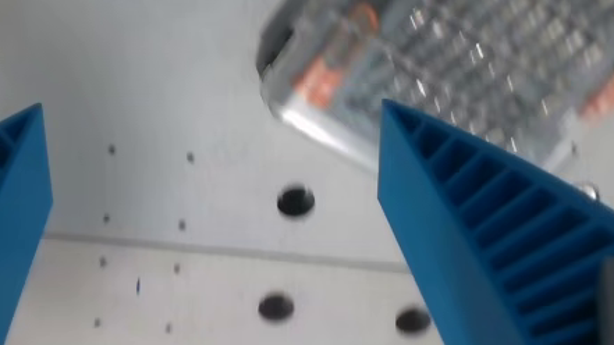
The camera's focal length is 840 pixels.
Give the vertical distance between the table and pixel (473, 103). 18 millimetres
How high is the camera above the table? 345 millimetres
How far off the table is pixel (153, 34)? 0 millimetres
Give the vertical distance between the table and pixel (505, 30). 18 millimetres
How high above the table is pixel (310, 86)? 18 millimetres
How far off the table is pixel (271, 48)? 0 millimetres
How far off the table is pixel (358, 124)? 18 millimetres
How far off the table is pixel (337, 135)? 19 millimetres
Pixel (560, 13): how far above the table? 18 millimetres
